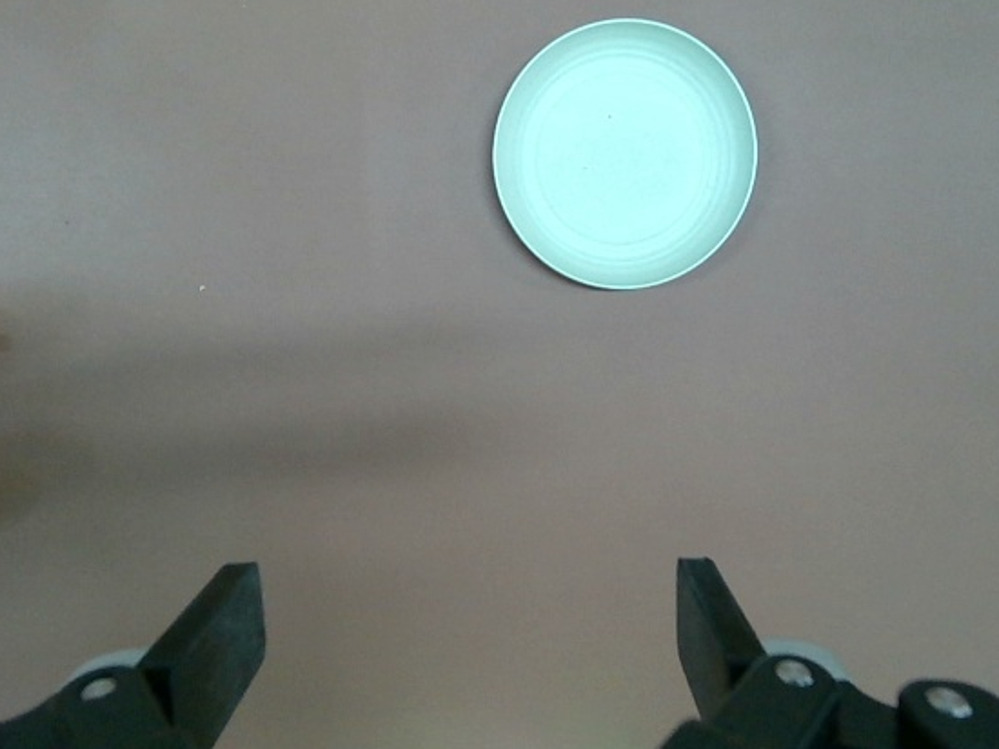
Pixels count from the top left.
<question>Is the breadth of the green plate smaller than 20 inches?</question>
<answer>Yes.</answer>
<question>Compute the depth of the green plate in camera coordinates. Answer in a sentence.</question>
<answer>I'd estimate 24 inches.</answer>
